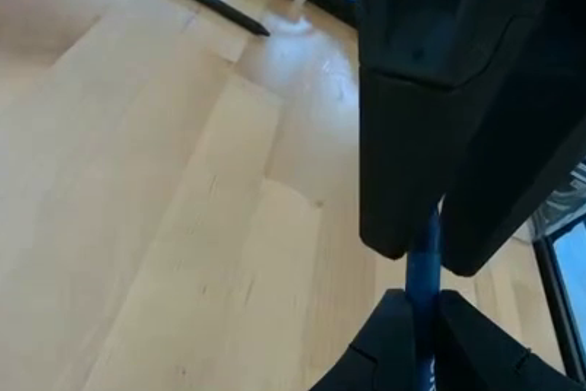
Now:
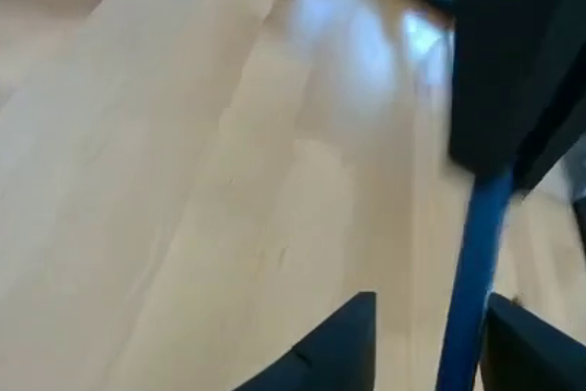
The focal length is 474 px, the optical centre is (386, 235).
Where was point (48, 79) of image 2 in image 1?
[15, 123]
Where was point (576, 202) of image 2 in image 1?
[537, 240]
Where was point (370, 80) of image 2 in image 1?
[339, 123]
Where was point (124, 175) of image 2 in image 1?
[88, 219]
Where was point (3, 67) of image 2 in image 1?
out of view
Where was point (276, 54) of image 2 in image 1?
[246, 98]
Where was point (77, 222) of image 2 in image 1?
[38, 267]
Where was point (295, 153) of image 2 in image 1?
[262, 196]
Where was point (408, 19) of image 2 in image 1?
hidden
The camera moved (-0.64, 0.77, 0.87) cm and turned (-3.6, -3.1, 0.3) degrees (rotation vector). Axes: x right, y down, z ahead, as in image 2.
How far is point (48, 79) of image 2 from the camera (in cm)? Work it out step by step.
Same point in image 1: (15, 123)
Lens distortion: small
With the camera's turn undone = (15, 123) rotated by (3.6, 3.1, -0.3) degrees = (48, 98)
Shift in y = 98 - 79 = 19 px
Pixels from centre = 98 - 235 = -137 px
Depth = (focal length · move down - pixels from centre · move ahead) / shift = (474 · 0.77 - (-137) · 0.87) / 19 = (364.98 - (-119.19)) / 19 = 484.17 / 19 = 25.5 cm
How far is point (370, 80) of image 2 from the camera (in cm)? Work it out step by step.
Same point in image 1: (339, 123)
Lens distortion: small
With the camera's turn undone = (339, 123) rotated by (3.6, 3.1, -0.3) degrees = (364, 92)
Shift in y = 92 - 80 = 12 px
Pixels from centre = 92 - 235 = -143 px
Depth = (focal length · move down - pixels from centre · move ahead) / shift = (474 · 0.77 - (-143) · 0.87) / 12 = (364.98 - (-124.41)) / 12 = 489.39 / 12 = 40.8 cm
